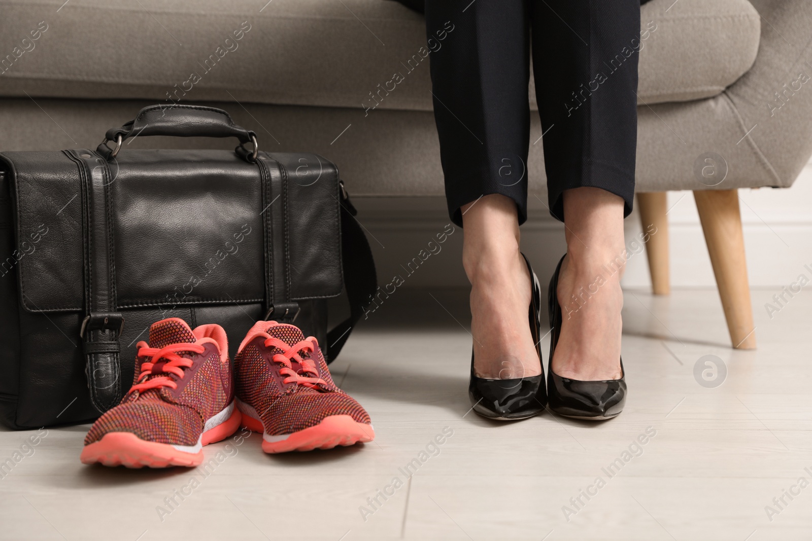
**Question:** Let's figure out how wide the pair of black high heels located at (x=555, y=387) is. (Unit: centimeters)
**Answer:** roughly 16.9 cm

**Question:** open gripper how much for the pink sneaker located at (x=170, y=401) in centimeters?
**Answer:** roughly 10.1 cm

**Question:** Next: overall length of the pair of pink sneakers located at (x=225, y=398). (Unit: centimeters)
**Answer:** roughly 25.2 cm

